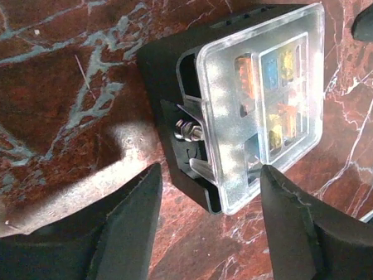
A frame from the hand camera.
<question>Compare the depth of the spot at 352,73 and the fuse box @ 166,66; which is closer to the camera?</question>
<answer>Going with the fuse box @ 166,66.</answer>
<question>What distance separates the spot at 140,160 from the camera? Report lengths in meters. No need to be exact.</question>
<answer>Depth: 0.17 m.</answer>
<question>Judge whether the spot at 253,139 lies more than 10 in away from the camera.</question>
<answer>Nope</answer>
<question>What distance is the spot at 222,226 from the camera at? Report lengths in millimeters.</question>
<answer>Estimated at 223 mm.</answer>
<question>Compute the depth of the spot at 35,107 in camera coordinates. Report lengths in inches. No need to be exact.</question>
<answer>Maybe 5 in.</answer>
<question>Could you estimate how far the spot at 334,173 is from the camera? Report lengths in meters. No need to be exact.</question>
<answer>About 0.30 m.</answer>
